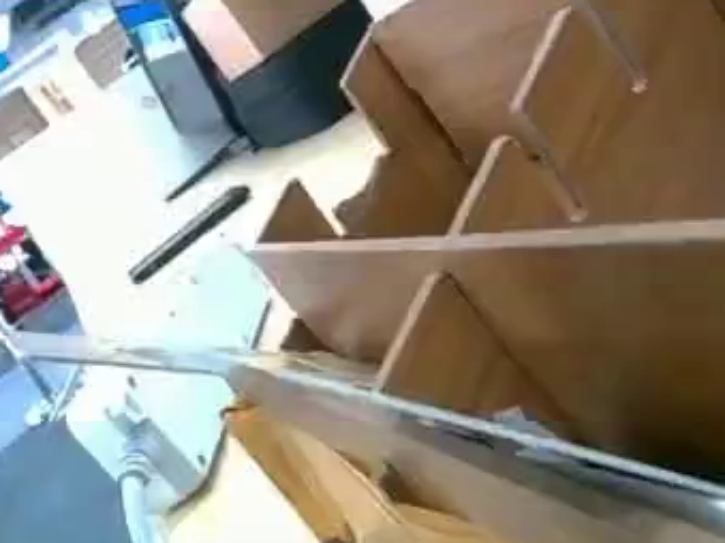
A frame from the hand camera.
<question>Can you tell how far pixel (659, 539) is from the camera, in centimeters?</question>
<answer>8.4</answer>
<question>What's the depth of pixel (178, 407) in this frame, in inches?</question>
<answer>14.5</answer>
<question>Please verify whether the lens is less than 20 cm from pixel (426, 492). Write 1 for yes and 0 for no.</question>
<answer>1</answer>
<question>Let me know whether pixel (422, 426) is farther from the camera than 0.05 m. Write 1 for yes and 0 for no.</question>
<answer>1</answer>
